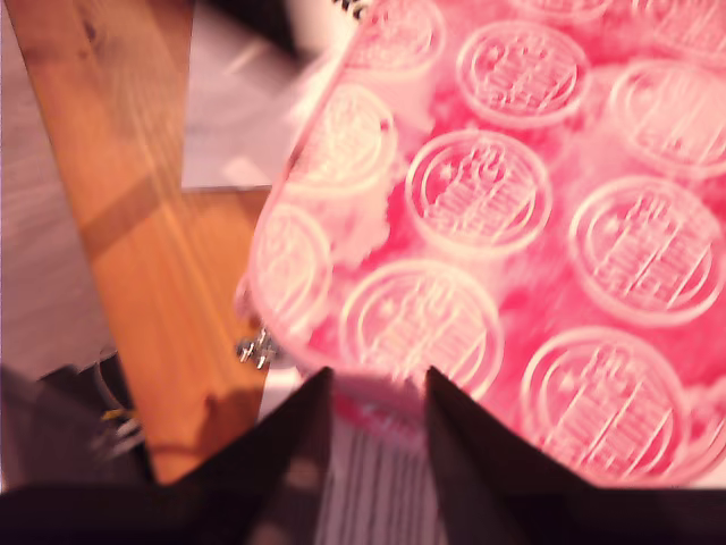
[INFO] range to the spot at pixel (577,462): 16.4 cm.
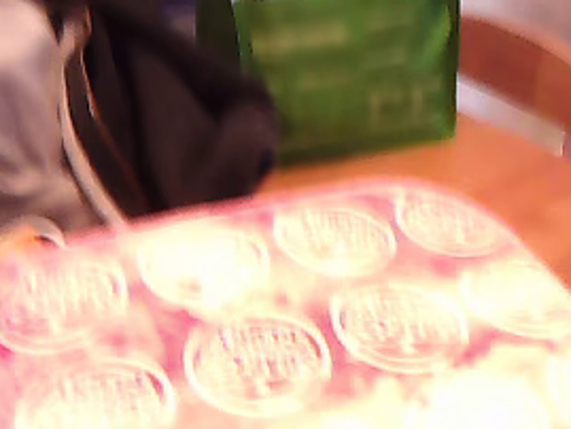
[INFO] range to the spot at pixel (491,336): 34.2 cm.
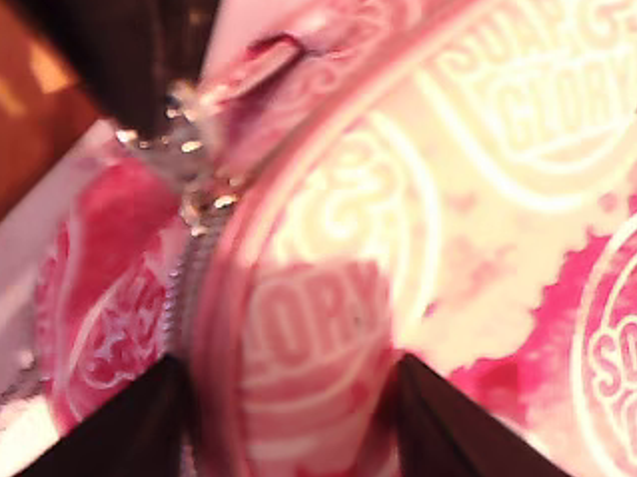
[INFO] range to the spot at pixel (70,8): 9.9 cm.
